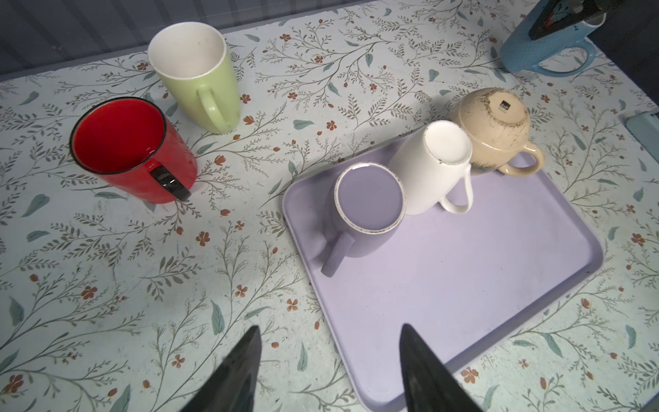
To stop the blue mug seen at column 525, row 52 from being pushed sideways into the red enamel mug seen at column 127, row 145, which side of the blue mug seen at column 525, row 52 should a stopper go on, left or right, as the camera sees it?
left
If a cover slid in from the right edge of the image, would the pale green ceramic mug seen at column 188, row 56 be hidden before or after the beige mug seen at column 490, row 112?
after
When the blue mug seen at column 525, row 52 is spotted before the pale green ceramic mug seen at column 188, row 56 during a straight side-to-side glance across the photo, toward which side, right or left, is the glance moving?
left
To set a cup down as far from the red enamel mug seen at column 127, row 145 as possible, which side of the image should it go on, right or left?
right
